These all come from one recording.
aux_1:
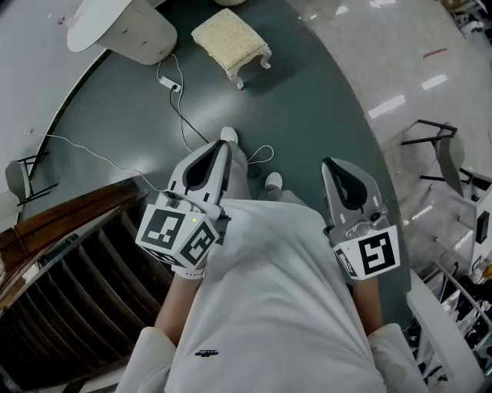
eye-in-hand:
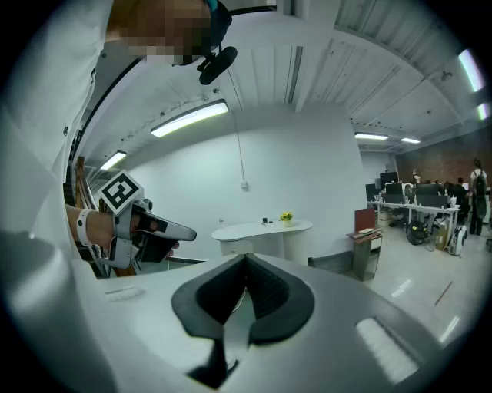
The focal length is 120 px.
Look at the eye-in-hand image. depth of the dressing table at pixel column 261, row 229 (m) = 1.30
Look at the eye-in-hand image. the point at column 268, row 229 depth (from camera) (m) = 1.24
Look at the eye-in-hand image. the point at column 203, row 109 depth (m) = 1.13
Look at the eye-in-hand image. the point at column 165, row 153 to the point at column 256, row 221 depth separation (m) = 0.28
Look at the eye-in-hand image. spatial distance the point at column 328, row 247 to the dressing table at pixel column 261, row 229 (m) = 1.18
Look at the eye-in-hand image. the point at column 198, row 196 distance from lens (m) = 1.82
